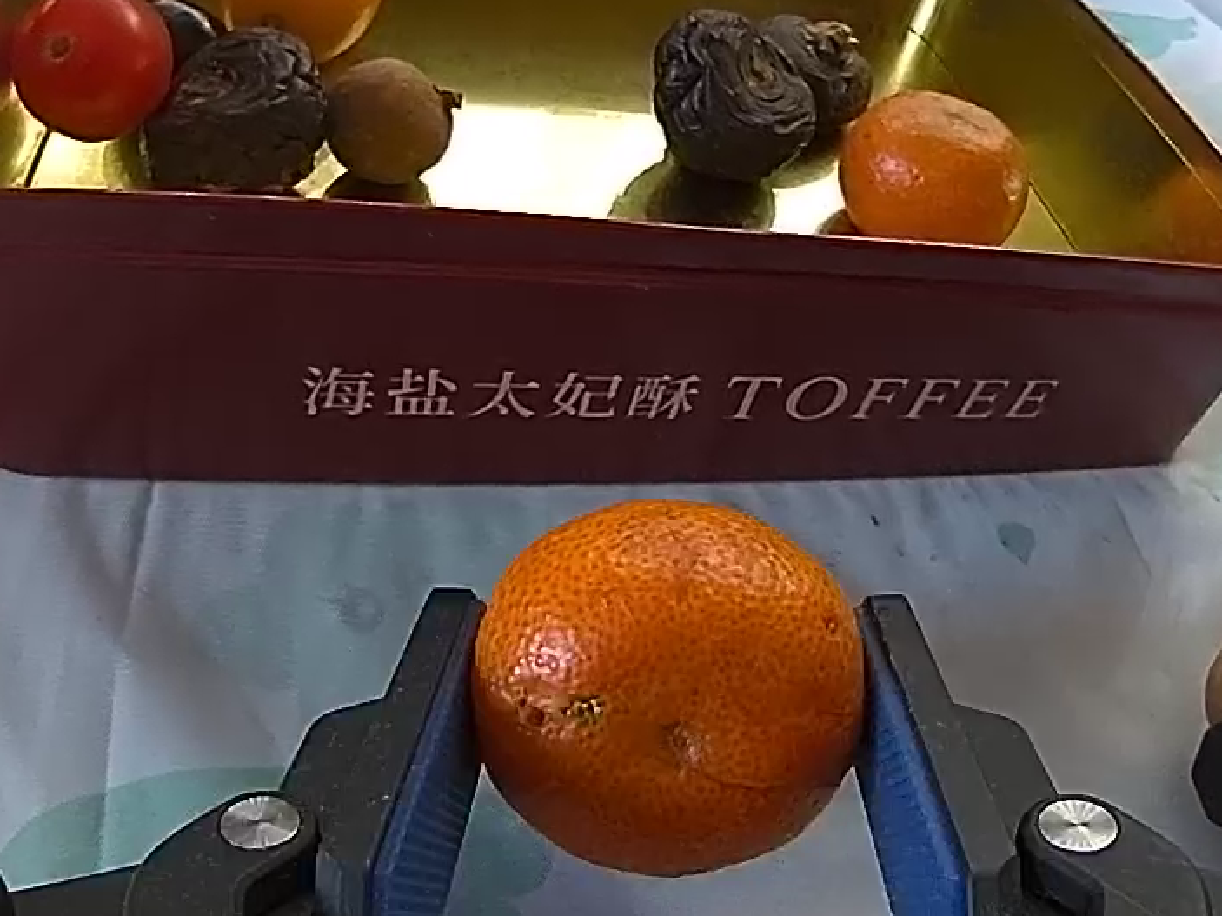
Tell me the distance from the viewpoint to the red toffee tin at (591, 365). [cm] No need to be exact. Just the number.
15

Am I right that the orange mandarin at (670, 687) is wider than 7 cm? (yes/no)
No.

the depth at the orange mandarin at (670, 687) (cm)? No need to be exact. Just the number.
10

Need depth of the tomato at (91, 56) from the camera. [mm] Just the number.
160

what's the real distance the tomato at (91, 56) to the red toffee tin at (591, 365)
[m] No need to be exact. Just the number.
0.10

